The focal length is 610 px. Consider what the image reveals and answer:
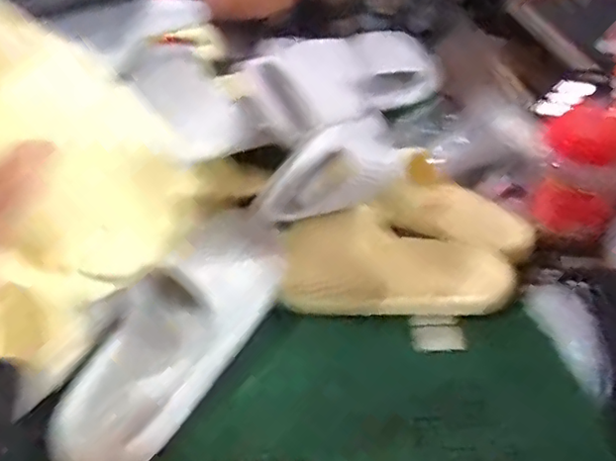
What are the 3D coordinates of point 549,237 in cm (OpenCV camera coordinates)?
(26.0, 0.8, 65.8)

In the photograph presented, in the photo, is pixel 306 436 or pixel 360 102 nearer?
pixel 306 436

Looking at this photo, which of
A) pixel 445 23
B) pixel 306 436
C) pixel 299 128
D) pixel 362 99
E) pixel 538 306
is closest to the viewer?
pixel 306 436

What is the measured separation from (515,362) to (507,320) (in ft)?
0.133

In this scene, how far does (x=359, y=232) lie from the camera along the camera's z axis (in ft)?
1.934

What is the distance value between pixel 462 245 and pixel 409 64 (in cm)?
40.3

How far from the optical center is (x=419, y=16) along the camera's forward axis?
4.004 feet

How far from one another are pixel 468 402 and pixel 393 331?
0.092 meters

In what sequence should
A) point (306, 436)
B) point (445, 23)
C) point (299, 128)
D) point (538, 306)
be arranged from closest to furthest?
point (306, 436) < point (538, 306) < point (299, 128) < point (445, 23)

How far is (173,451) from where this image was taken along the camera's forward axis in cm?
47.0

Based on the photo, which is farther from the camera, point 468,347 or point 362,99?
point 362,99

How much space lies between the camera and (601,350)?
0.518m

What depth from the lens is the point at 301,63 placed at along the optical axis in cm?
92.6

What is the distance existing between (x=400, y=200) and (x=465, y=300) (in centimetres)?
13.6

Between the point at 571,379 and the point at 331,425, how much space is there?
0.208 m

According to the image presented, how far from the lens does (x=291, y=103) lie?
2.077 ft

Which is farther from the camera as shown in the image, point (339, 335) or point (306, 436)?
point (339, 335)

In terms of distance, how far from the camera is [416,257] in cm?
59.4

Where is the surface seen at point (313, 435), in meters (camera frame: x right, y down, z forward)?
(0.004, 0.167, 0.496)

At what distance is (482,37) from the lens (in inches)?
47.23

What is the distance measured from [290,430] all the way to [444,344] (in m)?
0.166

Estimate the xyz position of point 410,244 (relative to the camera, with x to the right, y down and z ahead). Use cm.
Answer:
(10.2, 1.4, 60.5)

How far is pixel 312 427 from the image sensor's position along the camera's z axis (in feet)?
1.638
